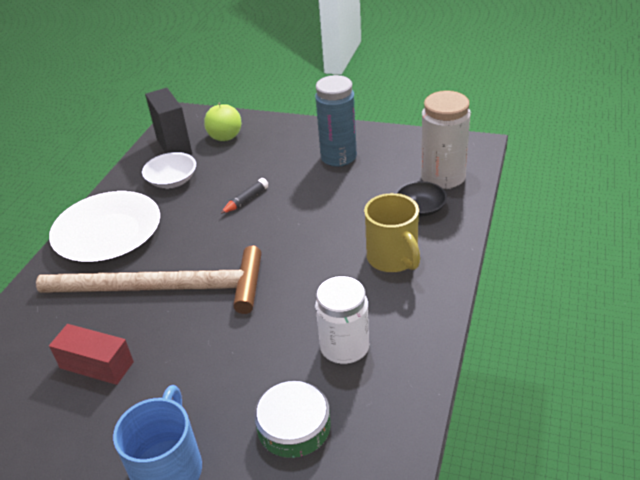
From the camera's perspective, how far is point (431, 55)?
9.703 feet

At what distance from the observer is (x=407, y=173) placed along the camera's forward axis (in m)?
1.186

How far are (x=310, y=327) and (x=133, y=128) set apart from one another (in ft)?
6.406

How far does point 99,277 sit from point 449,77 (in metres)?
2.095

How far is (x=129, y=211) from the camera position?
1.151 m

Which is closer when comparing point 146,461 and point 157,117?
point 146,461

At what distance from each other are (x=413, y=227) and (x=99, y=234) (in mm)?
494

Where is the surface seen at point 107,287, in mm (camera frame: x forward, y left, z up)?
(1006, 300, -67)

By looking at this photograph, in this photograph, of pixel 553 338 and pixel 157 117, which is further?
pixel 553 338

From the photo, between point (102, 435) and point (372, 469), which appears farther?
point (102, 435)

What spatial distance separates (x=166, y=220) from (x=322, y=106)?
1.013 feet

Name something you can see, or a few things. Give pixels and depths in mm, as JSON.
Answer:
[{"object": "jar", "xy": [445, 139], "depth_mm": 1078}, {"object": "block", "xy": [92, 354], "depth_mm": 874}]

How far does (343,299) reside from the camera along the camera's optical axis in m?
0.837

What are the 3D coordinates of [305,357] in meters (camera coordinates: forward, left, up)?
(0.902, 0.018, -0.149)

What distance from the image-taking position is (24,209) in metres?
2.343

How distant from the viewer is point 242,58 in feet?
10.054

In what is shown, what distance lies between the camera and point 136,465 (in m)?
0.719

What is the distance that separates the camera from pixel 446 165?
1.109 metres
